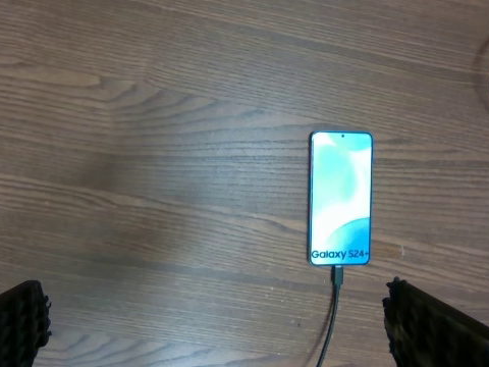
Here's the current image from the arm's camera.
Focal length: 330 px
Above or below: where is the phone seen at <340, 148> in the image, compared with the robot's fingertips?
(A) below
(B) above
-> B
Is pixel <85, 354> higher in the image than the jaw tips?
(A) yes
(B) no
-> B
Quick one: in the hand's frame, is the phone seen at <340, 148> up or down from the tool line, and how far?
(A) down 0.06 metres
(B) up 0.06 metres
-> A
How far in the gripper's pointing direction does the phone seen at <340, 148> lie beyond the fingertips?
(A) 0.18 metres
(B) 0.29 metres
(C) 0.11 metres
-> B
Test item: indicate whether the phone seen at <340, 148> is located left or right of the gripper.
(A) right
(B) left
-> A
